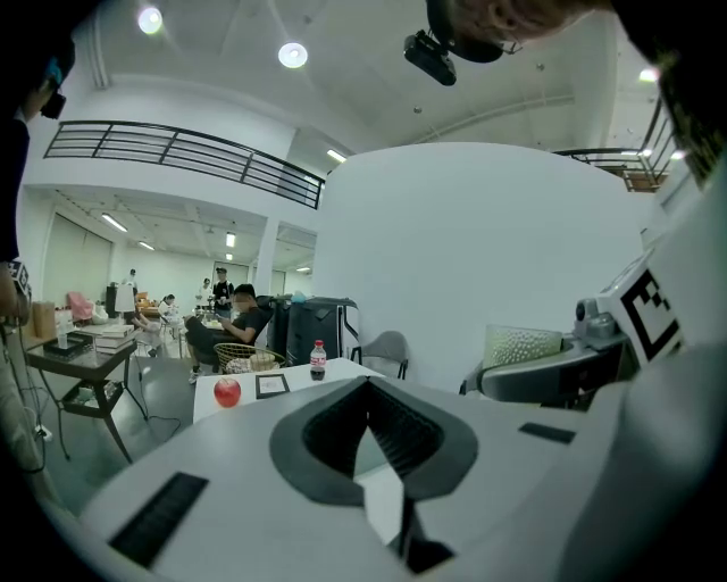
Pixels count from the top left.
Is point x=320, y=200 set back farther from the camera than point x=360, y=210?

yes

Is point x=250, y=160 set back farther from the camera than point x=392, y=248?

yes

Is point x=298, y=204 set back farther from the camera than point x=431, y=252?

yes

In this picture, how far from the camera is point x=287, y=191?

2.86 metres

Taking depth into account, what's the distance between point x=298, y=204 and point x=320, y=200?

0.53 metres

